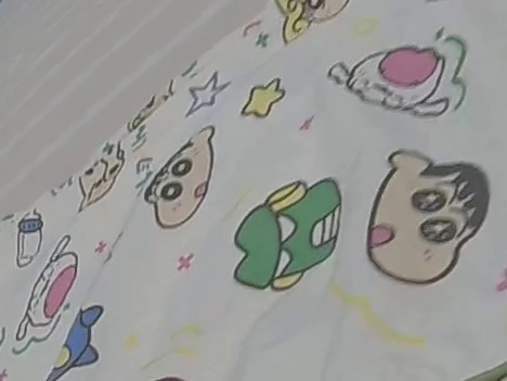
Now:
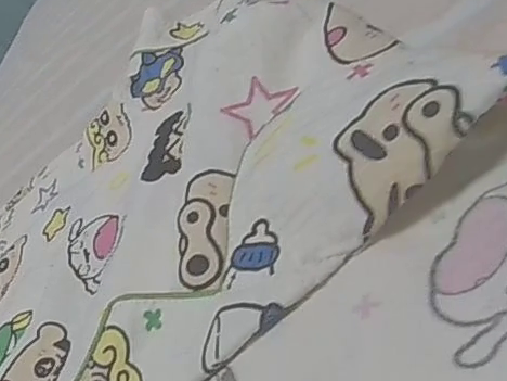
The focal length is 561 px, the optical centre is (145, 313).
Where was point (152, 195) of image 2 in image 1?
[470, 4]
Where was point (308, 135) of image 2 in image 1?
out of view
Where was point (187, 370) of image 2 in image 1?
out of view
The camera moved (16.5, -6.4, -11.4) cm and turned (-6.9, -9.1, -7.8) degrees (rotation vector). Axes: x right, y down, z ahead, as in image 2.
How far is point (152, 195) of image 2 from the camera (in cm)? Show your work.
Same point in image 1: (470, 4)
Lens distortion: too large to triangulate
Estimated depth ≈ 25.6 cm
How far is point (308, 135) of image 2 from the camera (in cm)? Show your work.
Same point in image 1: out of view, so can't triangulate
Estimated depth ≈ 16.4 cm
